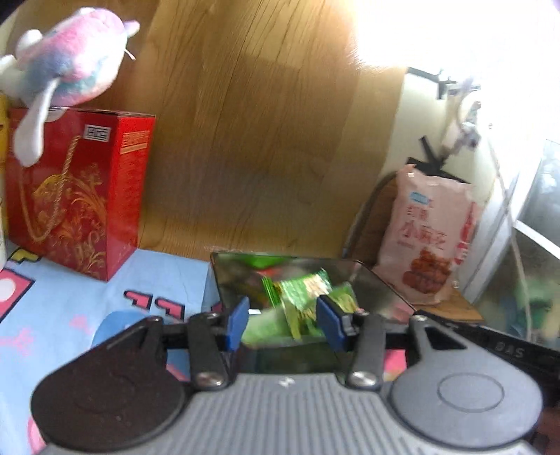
Find a shiny dark tray and give the pixel. It may not be in the frame, in which case answer "can't see it". Answer: (231, 277)
Give me the depth of the red gift box. (Unit: meters)
It may not be in the frame, in which case answer "can't see it". Answer: Roughly 0.209 m
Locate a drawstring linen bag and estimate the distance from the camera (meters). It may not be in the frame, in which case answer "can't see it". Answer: can't see it
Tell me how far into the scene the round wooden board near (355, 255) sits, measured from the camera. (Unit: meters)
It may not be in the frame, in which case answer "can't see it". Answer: can't see it
Give a pixel on the wooden board, and its distance along the optical axis in meters. It may not be in the frame, in which case answer "can't see it". Answer: (263, 140), 0.349 m
